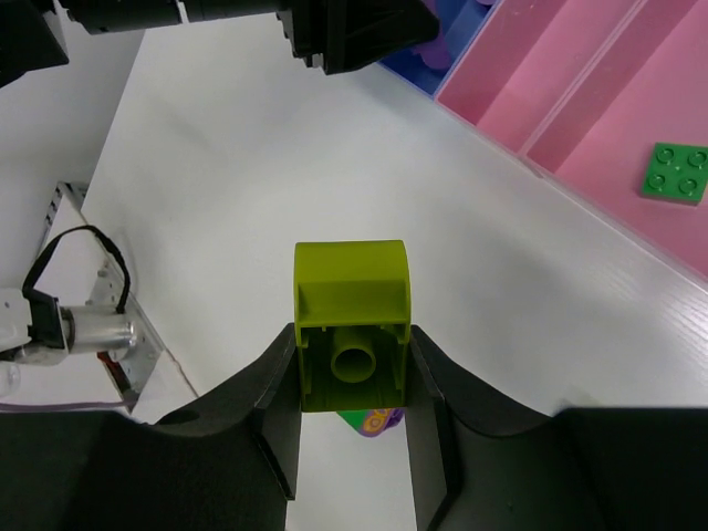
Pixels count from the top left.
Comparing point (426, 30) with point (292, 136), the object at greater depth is point (292, 136).
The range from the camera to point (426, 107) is 0.377m.
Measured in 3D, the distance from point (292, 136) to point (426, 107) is 0.157m.
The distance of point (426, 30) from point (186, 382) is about 0.485m.
